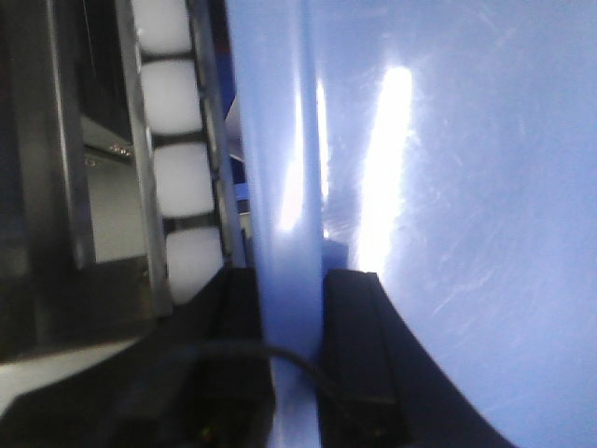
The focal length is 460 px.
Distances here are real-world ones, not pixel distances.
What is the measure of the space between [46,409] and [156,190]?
110mm

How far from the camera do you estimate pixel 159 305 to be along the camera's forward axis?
0.16 meters

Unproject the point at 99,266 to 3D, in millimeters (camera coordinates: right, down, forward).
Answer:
(-75, 25, 187)

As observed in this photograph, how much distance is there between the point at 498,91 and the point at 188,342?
0.12 m

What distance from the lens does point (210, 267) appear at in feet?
0.49

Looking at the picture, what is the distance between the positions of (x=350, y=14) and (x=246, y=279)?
8.4cm

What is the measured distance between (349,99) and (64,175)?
12.6 cm

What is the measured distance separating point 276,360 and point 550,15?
5.12 inches

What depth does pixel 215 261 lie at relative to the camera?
14.8cm

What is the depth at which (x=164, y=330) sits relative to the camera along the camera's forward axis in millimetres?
83

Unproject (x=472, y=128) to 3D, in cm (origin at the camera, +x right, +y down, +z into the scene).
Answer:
(5.7, -2.3, 14.5)

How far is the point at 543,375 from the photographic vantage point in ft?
0.53

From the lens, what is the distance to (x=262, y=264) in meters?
0.09

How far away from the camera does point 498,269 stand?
0.15 meters

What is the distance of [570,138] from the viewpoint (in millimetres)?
149

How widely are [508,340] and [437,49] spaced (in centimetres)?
9.9

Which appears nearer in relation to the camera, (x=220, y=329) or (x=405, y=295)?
(x=220, y=329)

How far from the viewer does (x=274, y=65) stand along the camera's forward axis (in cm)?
8.8

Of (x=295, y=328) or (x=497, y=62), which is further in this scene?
(x=497, y=62)

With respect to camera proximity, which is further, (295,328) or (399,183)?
(399,183)

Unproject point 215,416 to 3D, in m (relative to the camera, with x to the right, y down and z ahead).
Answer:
(-0.012, 0.035, 0.077)
